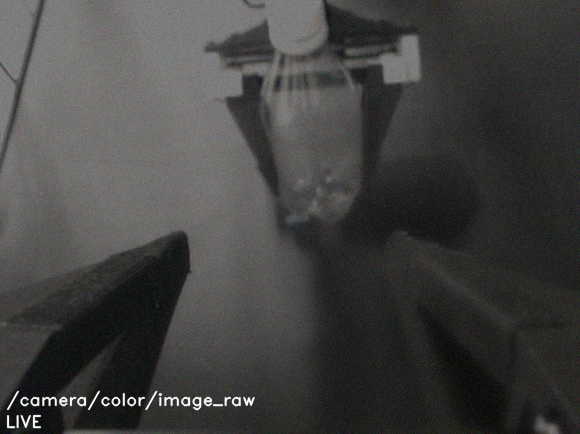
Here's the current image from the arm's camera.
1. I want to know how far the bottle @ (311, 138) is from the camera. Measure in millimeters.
410 mm
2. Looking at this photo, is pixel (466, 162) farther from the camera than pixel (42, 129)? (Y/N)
N
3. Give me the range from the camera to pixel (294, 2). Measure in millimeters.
336 mm
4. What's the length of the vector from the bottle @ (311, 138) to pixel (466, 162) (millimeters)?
155 mm
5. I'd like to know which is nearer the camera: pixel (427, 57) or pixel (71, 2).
Pixel (427, 57)
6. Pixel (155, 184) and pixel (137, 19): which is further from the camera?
Pixel (137, 19)
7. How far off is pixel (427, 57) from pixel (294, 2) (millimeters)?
258 mm
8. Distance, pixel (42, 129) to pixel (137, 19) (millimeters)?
154 mm
